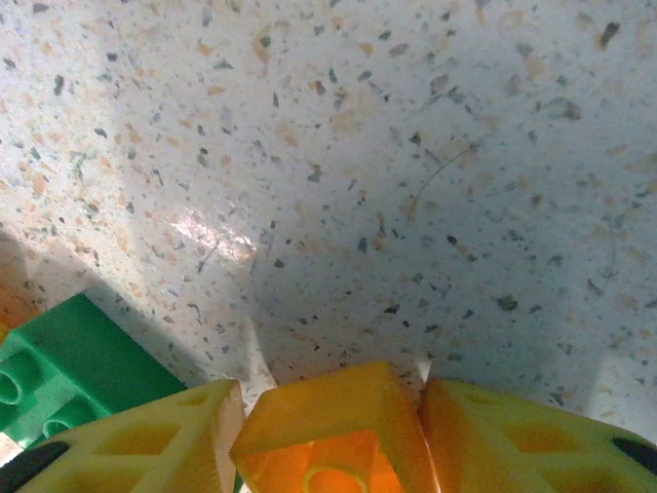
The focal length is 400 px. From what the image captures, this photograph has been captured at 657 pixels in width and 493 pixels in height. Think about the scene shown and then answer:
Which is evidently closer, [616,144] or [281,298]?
[616,144]

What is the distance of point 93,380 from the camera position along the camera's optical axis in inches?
3.54

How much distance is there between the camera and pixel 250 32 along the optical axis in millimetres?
73

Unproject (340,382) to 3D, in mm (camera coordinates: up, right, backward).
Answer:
(-29, 2, -87)

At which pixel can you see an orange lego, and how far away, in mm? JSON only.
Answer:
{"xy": [327, 430], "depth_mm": 73}

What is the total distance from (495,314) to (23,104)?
0.111 m

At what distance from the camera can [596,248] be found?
7.2cm

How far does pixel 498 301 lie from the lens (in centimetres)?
8.0

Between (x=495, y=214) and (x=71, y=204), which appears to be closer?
(x=495, y=214)

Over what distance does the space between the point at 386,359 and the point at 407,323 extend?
0.035 feet

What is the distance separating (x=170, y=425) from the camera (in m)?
0.070

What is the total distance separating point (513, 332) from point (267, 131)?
0.063 meters

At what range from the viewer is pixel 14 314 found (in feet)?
0.363

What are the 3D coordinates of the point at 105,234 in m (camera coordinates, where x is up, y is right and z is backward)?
(0.004, -0.054, -0.095)

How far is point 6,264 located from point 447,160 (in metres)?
0.113

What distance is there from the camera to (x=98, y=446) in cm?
6.3

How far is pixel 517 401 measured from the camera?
77 millimetres
